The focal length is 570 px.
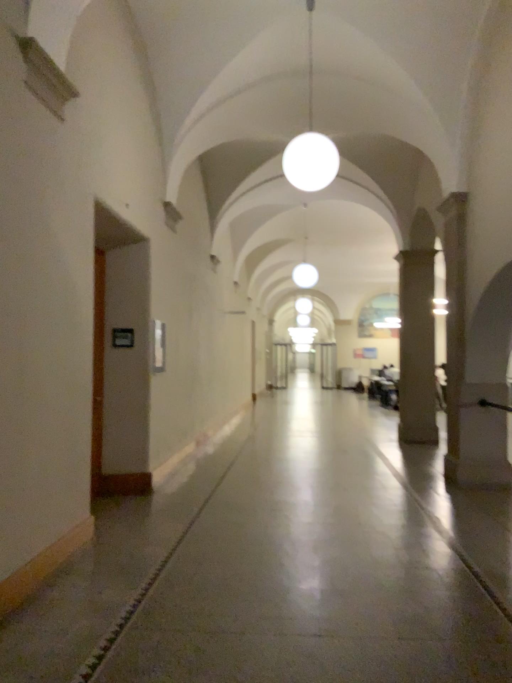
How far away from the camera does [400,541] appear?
4.28 metres

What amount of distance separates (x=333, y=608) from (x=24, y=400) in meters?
2.14

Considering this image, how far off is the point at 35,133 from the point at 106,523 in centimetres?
303

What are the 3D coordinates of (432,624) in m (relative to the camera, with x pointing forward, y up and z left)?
(2.99, -1.52, -0.93)

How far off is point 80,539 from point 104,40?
409cm

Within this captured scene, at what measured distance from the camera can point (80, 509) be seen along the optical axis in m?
4.18

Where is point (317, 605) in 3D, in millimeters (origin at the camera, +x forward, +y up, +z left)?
(3207, -1521, -350)

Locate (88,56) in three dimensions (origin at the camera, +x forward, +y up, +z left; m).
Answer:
(4.53, 2.20, 1.32)

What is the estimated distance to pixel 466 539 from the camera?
435 cm

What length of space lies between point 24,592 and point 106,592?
0.46 metres

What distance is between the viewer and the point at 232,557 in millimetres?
3924

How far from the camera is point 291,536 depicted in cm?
438

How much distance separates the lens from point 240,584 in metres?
3.49

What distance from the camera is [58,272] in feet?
12.7

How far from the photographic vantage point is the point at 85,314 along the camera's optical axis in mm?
4426

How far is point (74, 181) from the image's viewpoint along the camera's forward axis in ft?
13.6
